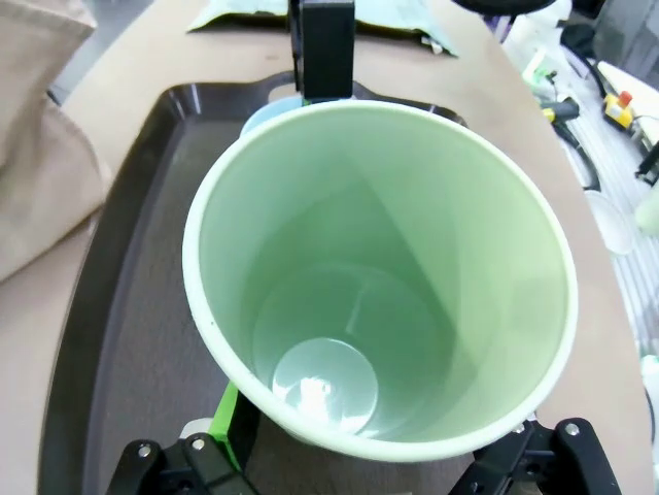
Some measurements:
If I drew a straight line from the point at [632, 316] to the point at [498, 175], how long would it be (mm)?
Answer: ~550 mm
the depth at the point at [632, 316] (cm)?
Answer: ~43.7 cm
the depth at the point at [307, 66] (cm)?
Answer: ~19.5 cm
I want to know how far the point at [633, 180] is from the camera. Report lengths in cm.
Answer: ~62.9 cm
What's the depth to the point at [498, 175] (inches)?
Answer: ~4.0 in
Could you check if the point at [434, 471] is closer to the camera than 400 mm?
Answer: yes
